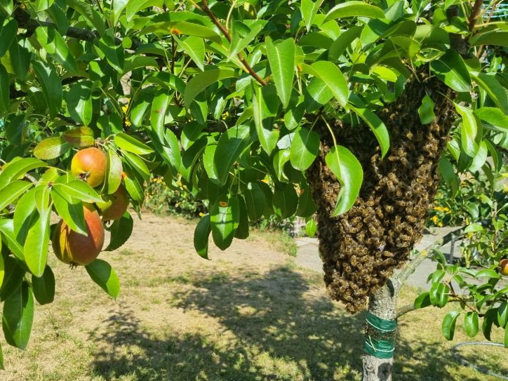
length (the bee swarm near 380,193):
290 mm
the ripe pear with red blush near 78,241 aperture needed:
62 mm
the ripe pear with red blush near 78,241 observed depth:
696 mm
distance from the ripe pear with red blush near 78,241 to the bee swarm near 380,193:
352 mm
